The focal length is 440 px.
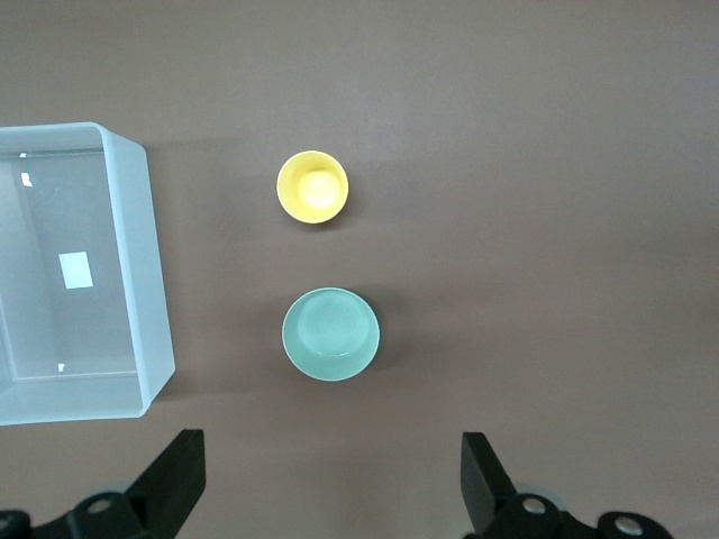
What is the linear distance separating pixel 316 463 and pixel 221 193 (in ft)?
1.309

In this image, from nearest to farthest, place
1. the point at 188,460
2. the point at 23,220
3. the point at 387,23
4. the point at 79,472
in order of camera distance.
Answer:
the point at 188,460 < the point at 387,23 < the point at 23,220 < the point at 79,472

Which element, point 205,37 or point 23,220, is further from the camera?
point 23,220

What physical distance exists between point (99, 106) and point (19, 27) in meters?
0.118

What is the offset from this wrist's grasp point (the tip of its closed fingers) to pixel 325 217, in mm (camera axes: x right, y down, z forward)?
(-36, -132, 371)

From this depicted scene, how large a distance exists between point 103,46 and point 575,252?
63.7 centimetres

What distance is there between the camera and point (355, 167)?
1.789 ft

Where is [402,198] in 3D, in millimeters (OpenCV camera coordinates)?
(50, -97, 553)

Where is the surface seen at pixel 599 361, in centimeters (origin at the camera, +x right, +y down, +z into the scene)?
(32.7, 12.0, 59.8)

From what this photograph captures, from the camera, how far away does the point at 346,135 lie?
0.537m

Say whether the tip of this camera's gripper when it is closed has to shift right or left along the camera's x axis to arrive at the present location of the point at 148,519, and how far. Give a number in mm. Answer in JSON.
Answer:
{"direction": "left", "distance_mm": 45}

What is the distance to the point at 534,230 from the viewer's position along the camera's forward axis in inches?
22.10

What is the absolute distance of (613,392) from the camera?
0.609m

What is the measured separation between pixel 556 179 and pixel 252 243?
0.397m

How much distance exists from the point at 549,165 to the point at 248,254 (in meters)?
0.400

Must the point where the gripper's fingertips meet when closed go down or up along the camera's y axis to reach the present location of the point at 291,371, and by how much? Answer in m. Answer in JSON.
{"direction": "down", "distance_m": 0.071}

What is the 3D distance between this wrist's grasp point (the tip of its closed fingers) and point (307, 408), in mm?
468

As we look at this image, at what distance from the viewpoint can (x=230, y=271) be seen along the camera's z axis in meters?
0.570

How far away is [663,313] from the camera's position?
0.586 metres

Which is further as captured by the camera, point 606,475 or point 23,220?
point 606,475

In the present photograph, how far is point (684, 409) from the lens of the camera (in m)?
0.615

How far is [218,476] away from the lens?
24.81 inches

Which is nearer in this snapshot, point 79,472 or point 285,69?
point 285,69

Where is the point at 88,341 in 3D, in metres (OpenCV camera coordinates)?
(-0.372, 0.092, 0.585)

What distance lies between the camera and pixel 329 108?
531 mm

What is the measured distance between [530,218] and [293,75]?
1.131ft

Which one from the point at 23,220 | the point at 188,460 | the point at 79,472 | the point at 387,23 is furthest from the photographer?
the point at 79,472
